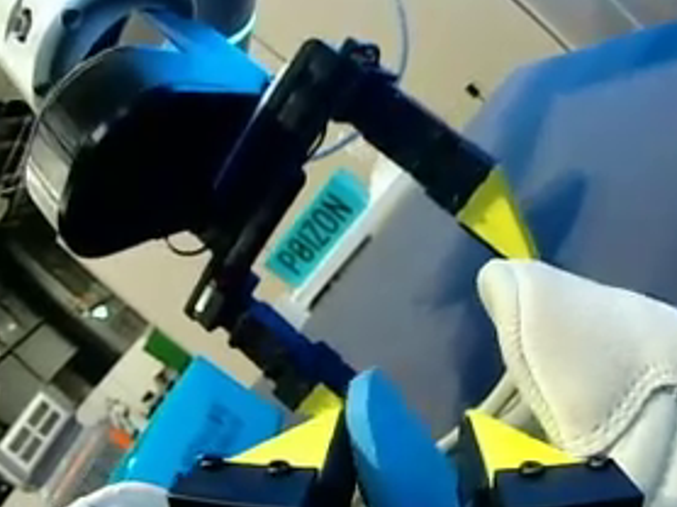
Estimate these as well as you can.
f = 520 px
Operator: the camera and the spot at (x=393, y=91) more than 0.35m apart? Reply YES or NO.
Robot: NO
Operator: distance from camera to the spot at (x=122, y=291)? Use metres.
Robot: roughly 2.528m
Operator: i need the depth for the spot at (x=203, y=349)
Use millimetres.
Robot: roughly 2558mm
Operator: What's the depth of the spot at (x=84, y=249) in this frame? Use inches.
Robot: roughly 6.0in
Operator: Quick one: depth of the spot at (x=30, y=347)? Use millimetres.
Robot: roughly 5909mm
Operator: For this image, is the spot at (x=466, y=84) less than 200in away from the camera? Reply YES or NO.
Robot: YES
